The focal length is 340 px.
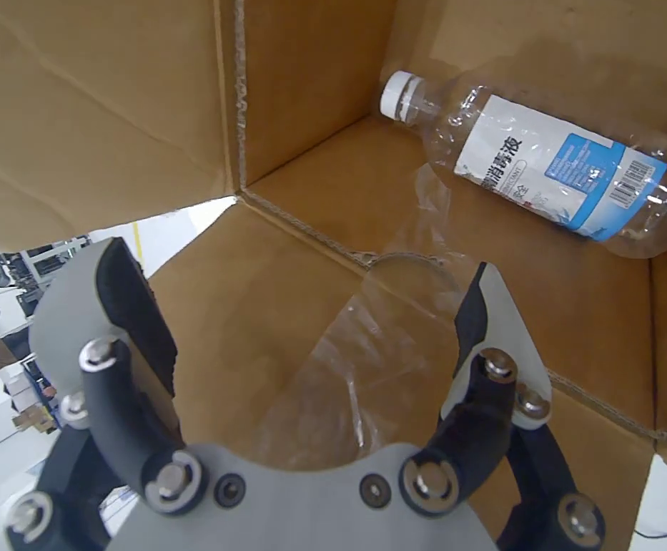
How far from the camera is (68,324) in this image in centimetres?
8.1

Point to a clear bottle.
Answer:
[570,168]

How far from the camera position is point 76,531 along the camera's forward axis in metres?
0.063

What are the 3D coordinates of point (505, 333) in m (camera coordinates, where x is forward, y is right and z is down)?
(0.096, 0.046, 0.015)

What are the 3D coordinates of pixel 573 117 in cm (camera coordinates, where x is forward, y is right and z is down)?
(19.0, 13.5, -8.8)

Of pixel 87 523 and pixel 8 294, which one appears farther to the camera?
pixel 8 294

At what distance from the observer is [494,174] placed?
0.209 meters

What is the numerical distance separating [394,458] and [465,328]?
0.178 feet

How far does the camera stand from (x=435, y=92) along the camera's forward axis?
223 millimetres

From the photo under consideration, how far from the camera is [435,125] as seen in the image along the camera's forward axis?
221mm

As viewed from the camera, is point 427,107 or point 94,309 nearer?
point 94,309

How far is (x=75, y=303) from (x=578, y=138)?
233 mm

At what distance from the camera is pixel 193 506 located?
60mm

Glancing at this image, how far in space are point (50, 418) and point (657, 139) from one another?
7.190 metres

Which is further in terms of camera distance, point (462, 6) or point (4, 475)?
point (4, 475)

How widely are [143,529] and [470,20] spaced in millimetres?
305

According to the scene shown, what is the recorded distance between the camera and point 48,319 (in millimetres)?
82

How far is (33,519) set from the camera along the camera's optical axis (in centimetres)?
6.0
